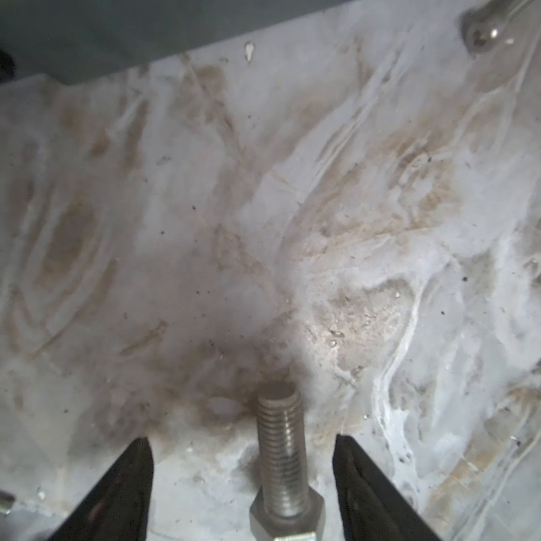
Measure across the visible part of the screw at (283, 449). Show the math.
Physical size ≈ 1.5 cm
Edges: (259, 451), (305, 448)
Apparent size = √((305 − 259)² + (451 − 448)²) = 46 px
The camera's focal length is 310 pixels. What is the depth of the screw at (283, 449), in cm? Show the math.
Distance from the camera = focal length × physical size ÷ apparent size = 310 × 1.5 ÷ 46 = 10.1 cm
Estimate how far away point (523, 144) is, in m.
0.10
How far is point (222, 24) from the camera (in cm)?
7.5
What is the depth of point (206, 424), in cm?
11.0
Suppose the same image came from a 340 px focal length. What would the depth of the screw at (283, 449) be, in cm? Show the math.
Distance from the camera = focal length × physical size ÷ apparent size = 340 × 1.5 ÷ 46 = 11.1 cm
